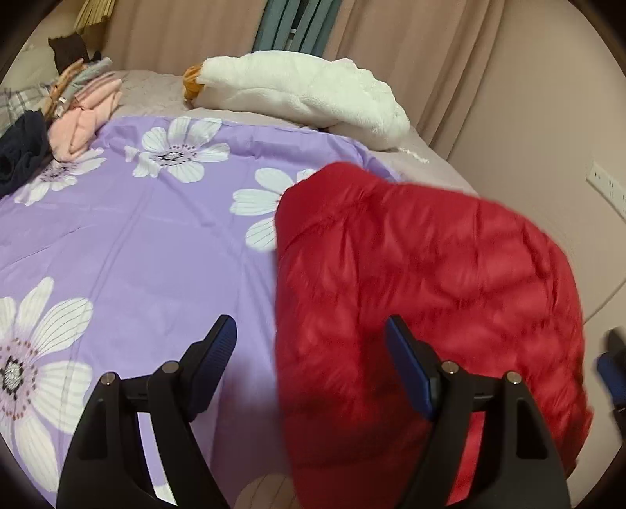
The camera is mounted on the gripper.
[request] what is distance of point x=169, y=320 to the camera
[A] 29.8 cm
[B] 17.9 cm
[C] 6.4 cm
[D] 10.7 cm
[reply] B
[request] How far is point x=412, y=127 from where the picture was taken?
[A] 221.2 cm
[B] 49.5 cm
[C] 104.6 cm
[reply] C
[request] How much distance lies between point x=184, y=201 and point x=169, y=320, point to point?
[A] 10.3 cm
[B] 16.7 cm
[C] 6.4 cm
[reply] B
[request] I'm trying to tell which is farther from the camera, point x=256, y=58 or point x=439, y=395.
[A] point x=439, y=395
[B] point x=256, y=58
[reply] B
